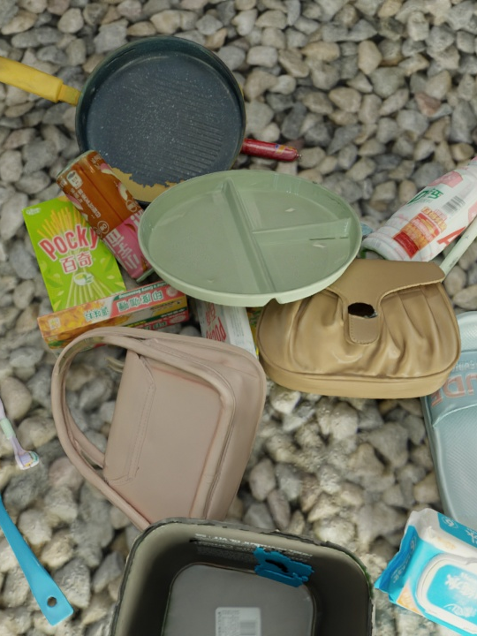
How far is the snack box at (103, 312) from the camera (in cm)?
87.6
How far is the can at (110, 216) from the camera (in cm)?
90.0
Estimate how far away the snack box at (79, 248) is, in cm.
92.7
